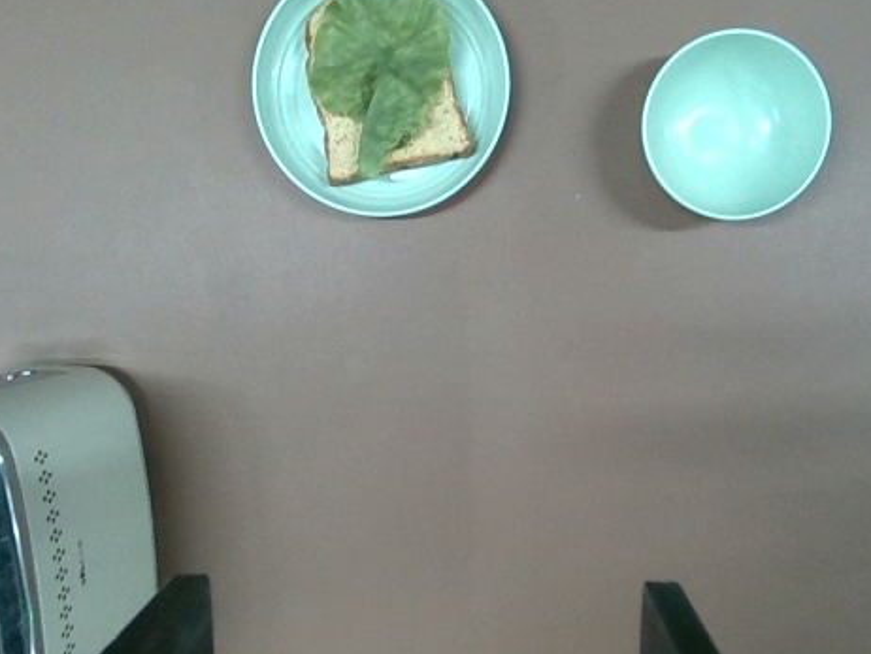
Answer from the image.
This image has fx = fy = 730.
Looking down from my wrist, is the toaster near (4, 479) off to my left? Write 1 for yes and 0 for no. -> 1
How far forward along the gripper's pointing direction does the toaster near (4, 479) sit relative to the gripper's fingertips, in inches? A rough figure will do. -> about 11 in
